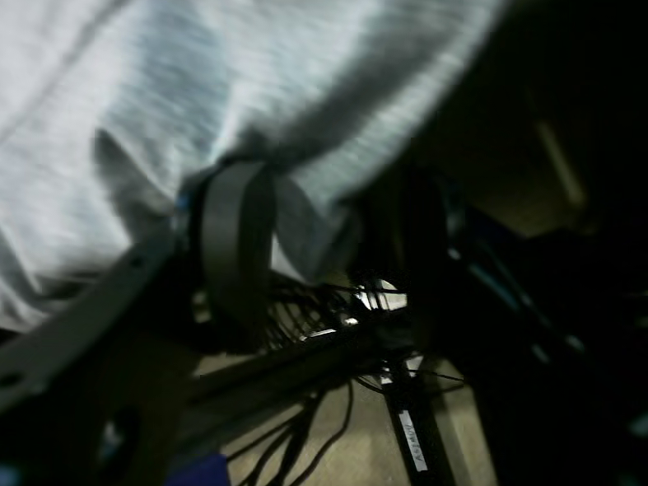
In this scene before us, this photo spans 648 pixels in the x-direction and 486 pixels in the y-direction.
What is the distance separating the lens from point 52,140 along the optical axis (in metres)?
0.145

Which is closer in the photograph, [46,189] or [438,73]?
[438,73]

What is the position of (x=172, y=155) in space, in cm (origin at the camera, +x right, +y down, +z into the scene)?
(-3.8, -2.3, 11.8)

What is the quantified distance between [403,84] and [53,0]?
0.127 meters

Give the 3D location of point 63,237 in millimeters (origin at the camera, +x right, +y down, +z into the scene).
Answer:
(-80, -2, 146)

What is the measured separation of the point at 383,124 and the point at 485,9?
0.030 metres

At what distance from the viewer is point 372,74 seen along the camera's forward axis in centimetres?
9.7

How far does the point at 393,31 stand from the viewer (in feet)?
0.305

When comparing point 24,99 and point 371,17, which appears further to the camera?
point 24,99

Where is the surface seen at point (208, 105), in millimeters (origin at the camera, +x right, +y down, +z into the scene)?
(-29, -35, 116)

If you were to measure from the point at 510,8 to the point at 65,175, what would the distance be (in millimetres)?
131

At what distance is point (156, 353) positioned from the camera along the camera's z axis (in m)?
0.081

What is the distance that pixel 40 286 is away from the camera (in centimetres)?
16.1

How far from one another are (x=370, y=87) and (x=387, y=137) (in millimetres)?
12

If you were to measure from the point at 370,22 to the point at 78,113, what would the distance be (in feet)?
0.300

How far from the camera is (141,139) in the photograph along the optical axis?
0.120m

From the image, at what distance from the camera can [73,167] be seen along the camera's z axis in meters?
0.138

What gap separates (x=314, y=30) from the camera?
10.2 cm

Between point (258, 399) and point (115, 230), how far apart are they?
1.286 feet

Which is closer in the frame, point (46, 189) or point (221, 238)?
point (221, 238)

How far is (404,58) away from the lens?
9.4 centimetres
